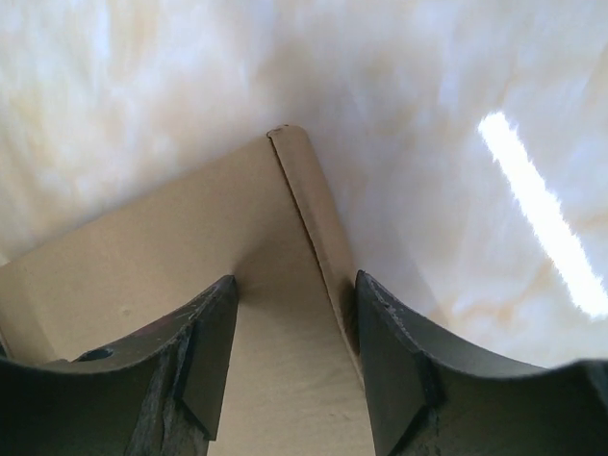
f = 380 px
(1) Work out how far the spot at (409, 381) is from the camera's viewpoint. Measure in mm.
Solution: 72 mm.
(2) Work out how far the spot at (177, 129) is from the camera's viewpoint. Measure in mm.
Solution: 180 mm.
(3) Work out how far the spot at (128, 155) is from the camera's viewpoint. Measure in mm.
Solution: 191 mm.
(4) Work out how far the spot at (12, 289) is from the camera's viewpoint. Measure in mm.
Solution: 200 mm.
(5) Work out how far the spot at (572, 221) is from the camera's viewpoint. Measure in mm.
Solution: 139 mm.
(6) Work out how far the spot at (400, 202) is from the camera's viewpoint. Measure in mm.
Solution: 156 mm.
